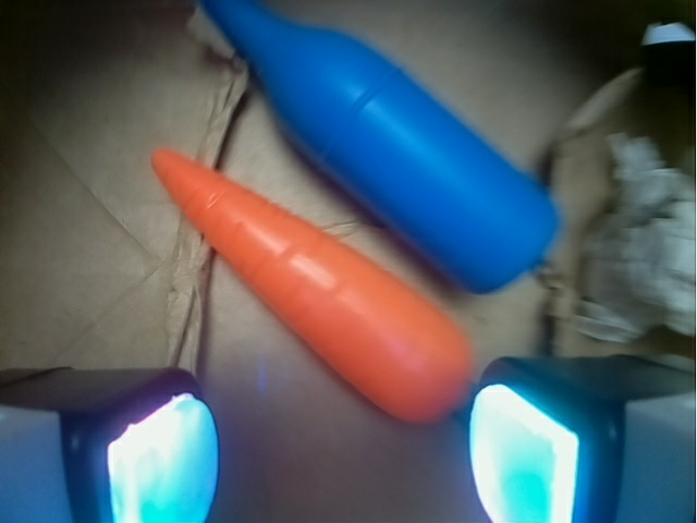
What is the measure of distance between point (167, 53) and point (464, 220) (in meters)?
0.09

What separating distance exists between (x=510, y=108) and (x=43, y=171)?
0.463 ft

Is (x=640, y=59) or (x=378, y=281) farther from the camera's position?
(x=640, y=59)

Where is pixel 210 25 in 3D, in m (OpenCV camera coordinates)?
(-0.032, -0.063, 0.090)

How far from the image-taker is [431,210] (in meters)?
0.09

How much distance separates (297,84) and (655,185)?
95 mm

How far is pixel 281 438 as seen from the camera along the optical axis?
9.8cm

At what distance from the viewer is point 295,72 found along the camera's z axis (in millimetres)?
85

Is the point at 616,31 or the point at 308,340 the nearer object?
the point at 308,340

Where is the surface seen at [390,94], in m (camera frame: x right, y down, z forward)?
(0.014, -0.041, 0.084)

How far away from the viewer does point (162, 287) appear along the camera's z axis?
9.4cm

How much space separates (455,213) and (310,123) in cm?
4.1

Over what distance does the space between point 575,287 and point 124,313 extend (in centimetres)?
13.2

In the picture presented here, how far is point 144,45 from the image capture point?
9.7 centimetres

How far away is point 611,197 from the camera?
106 mm

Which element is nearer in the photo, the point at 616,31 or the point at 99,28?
the point at 99,28

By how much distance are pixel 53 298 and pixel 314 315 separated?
0.07m

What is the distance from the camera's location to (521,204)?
82mm

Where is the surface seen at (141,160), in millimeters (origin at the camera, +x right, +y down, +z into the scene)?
(-52, -29, 96)

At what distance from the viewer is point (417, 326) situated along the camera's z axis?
86 millimetres

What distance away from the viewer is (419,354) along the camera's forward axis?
85 mm
